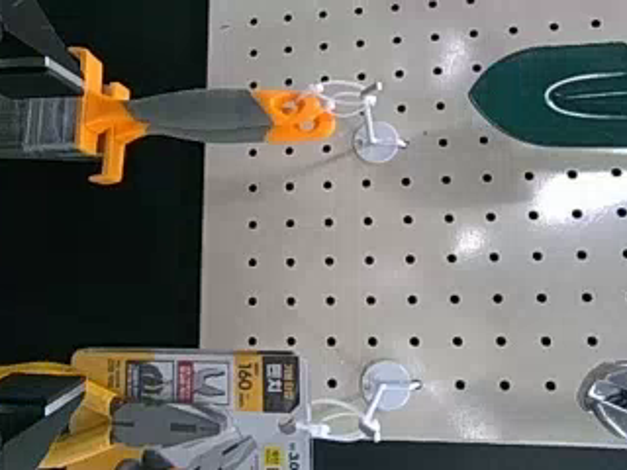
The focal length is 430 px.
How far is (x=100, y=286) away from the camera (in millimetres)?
340

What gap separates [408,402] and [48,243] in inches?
12.60

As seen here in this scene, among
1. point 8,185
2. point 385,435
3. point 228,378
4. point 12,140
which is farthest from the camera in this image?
point 8,185

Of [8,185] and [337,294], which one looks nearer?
[337,294]

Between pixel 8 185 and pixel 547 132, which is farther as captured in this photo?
pixel 8 185

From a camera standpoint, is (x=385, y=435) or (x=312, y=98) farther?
(x=385, y=435)

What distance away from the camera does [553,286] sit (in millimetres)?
303

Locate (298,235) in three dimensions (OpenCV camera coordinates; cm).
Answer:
(-1.2, 0.1, 32.0)

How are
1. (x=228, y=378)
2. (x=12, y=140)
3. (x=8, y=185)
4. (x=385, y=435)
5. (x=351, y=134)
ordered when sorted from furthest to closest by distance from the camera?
(x=8, y=185) → (x=351, y=134) → (x=385, y=435) → (x=12, y=140) → (x=228, y=378)

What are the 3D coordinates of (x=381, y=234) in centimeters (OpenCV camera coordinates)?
(4.9, -0.1, 31.6)

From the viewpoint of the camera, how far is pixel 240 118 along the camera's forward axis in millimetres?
241

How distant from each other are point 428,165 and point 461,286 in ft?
0.300

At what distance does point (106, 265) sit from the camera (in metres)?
0.343

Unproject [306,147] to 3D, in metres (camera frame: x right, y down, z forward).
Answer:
(-0.006, -0.068, 0.330)

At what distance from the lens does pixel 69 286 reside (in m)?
0.344

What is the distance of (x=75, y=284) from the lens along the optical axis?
343 millimetres

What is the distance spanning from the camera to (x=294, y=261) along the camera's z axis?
32.0 centimetres

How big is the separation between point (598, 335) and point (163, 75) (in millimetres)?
388

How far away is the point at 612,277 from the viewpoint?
0.991ft

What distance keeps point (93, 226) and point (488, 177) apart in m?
0.319

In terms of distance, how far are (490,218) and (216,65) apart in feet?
0.809

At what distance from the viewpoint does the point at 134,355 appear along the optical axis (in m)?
0.225

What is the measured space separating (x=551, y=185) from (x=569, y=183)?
0.012m
